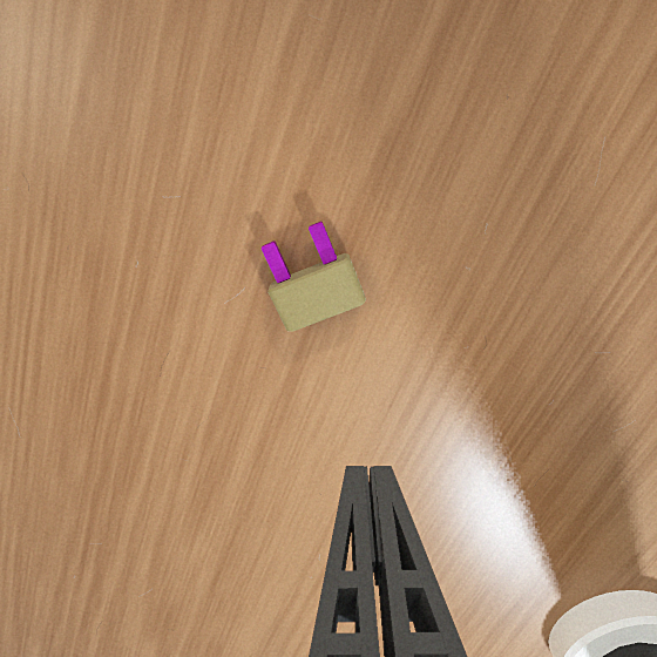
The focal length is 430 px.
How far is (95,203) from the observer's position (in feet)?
0.607

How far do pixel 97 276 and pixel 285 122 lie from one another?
0.108m

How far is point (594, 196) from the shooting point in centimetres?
18.6

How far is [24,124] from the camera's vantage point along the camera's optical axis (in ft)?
0.567

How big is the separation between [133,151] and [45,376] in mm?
122

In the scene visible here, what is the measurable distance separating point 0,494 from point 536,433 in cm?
30.3

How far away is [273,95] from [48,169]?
0.322 ft

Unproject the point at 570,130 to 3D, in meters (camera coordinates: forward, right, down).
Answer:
(0.176, 0.098, -0.080)

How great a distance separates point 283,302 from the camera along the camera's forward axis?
0.622 ft

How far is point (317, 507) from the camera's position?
255 mm

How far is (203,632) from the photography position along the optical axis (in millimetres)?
299

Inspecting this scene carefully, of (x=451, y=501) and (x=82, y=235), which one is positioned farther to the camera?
(x=451, y=501)

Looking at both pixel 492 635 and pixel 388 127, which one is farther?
pixel 492 635

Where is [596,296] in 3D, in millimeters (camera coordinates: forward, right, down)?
(205, 126, -15)

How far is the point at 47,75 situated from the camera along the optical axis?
0.166 metres

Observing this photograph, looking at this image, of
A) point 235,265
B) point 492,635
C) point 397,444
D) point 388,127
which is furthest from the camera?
point 492,635

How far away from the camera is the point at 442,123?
0.174 metres
